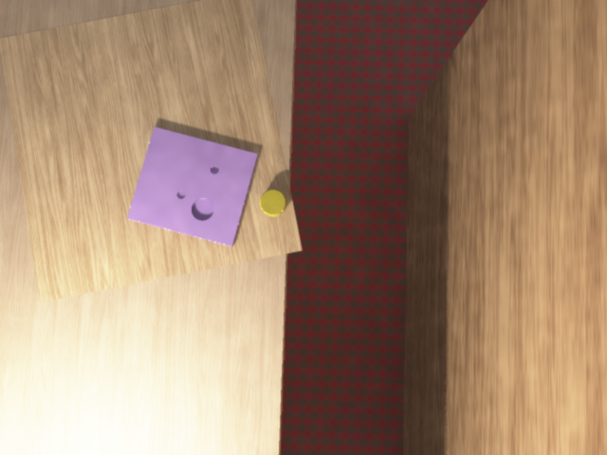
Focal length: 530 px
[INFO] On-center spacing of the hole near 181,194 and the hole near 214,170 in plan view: 67 millimetres
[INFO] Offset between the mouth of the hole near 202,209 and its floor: 7 millimetres
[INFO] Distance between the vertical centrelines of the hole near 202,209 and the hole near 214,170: 67 millimetres
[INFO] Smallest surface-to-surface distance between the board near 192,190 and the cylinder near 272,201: 24 millimetres
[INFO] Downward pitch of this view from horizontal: 85 degrees
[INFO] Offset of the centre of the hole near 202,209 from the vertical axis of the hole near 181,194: 42 millimetres
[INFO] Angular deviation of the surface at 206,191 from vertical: 90 degrees
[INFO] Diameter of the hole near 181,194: 14 millimetres
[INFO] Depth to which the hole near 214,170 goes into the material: 6 millimetres
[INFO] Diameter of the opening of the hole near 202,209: 36 millimetres
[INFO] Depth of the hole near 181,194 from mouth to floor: 4 millimetres
